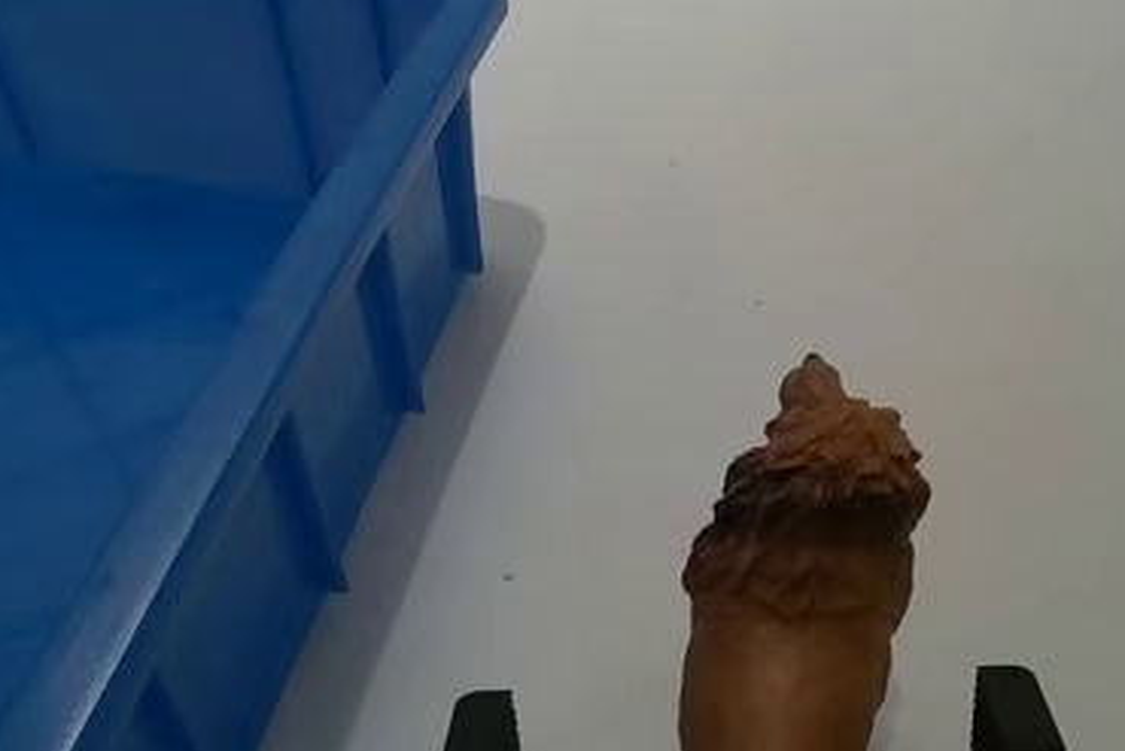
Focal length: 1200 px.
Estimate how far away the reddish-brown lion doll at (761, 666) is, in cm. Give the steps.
Real size ≈ 2.8 cm
Endpoints: (688, 647), (882, 697)
Apparent size = √((882 − 688)² + (697 − 647)²) = 200 px
Distance from the camera = focal length × real size / apparent size = 1200 × 2.8 / 200 = 16.8 cm
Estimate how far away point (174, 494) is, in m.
0.153
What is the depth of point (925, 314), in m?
0.288
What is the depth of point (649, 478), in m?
0.250
